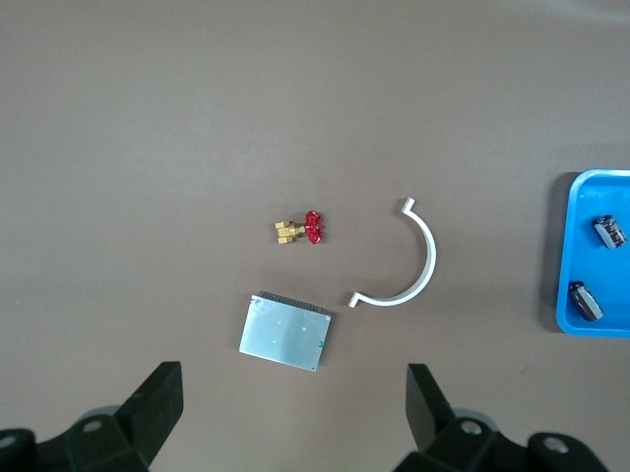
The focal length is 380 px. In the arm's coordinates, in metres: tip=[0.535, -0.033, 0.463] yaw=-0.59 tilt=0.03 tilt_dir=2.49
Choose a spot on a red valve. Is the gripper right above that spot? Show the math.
Red valve: pixel (313, 226)
Where the gripper would land: (321, 253)
Error right in the image ~ -0.010 m
Error up in the image ~ 0.047 m
Image right, in the arm's axes = (cos(yaw), sin(yaw)) = (cos(-0.59), sin(-0.59)) = (0.831, -0.556)
Image up, in the arm's axes = (-sin(yaw), cos(yaw)) = (0.556, 0.831)
Move = error right * image right + error up * image up = -0.010 * (0.831, -0.556) + 0.047 * (0.556, 0.831) = (0.018, 0.045) m
Target = tip + move = (0.535, -0.033) + (0.018, 0.045) = (0.553, 0.012) m
Length of the move = sqrt(0.018**2 + 0.045**2) = 0.048 m
Lined up (within 0.02 m)? 0.048 >= 0.02, so no
